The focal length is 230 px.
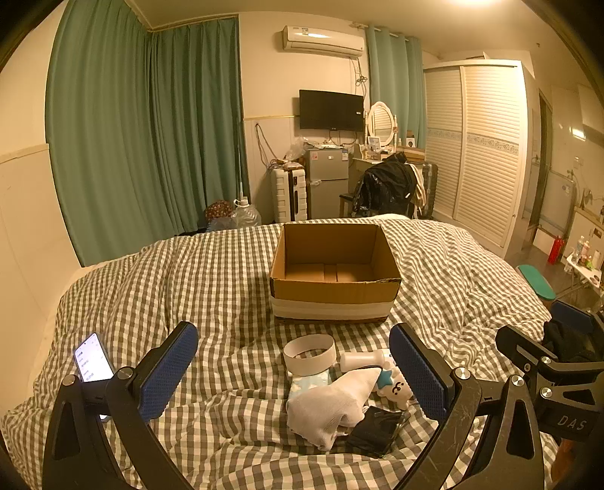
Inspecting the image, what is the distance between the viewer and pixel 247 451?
0.194 meters

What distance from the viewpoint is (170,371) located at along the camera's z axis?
7.7 cm

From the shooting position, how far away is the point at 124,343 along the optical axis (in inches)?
11.88

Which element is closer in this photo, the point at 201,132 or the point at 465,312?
the point at 465,312

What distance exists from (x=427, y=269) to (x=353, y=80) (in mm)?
2479

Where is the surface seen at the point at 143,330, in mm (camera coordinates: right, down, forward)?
(-278, 134, 354)

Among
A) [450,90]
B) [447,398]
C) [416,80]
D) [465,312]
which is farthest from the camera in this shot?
[416,80]

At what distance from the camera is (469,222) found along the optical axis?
2.023 metres

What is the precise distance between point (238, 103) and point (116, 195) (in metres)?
1.486

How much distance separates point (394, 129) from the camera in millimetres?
2209

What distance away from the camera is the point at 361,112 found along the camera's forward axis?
2.090m

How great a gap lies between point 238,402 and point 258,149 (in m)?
2.283

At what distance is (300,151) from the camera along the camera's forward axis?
6.574 feet

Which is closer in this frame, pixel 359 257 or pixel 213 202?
pixel 359 257

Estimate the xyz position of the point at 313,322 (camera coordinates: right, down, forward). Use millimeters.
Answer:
(37, 115, 410)

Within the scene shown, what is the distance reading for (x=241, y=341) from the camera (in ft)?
1.302

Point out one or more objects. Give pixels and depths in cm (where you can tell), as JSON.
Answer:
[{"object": "wardrobe", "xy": [487, 151]}, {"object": "blue star", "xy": [384, 378], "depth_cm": 26.0}, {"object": "fridge", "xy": [327, 187], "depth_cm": 208.5}, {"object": "lit phone", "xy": [93, 362]}, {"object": "black pouch", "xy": [374, 432], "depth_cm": 18.8}, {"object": "white sock", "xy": [334, 405], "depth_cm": 20.6}]

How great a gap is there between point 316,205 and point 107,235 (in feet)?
5.680
